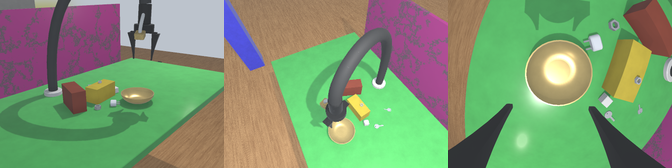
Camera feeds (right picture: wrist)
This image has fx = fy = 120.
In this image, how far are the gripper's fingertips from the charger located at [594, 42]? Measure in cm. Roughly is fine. 22 cm
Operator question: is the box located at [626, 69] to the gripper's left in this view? No
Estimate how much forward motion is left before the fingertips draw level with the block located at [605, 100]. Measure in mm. 174 mm
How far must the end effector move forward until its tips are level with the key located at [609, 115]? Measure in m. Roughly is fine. 0.20 m
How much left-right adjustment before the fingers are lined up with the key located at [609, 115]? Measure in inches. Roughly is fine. 7 in to the right
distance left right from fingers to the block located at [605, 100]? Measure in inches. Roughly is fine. 6 in to the right
